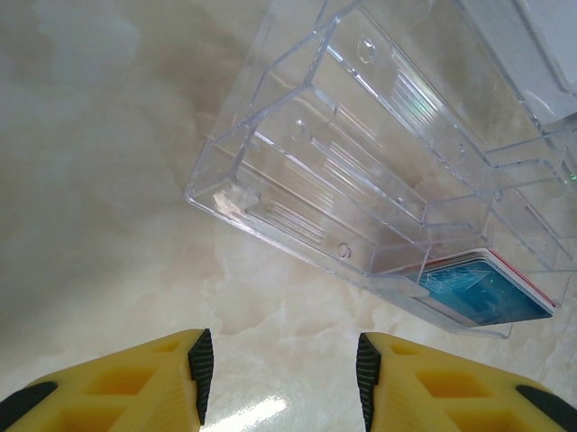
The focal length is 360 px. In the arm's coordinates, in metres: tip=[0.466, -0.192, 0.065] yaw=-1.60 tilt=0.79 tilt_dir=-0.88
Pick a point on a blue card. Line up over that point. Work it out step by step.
Blue card: at (481, 292)
Going straight down, the gripper lands at: (208, 314)
Error right in the picture ~ 0.121 m
Error up in the picture ~ 0.002 m
Picture right, in the arm's axes = (cos(yaw), sin(yaw)) = (cos(-1.60), sin(-1.60)) = (-0.029, -1.000)
Picture up, in the arm's axes = (-sin(yaw), cos(yaw)) = (1.000, -0.029)
Move = error right * picture right + error up * picture up = 0.121 * (-0.029, -1.000) + 0.002 * (1.000, -0.029) = (-0.002, -0.121) m
Target = tip + move = (0.466, -0.192) + (-0.002, -0.121) = (0.464, -0.313) m
Length of the move = sqrt((-0.002)**2 + (-0.121)**2) = 0.121 m
Lined up before the move (within 0.02 m)? 0.121 >= 0.02, so no
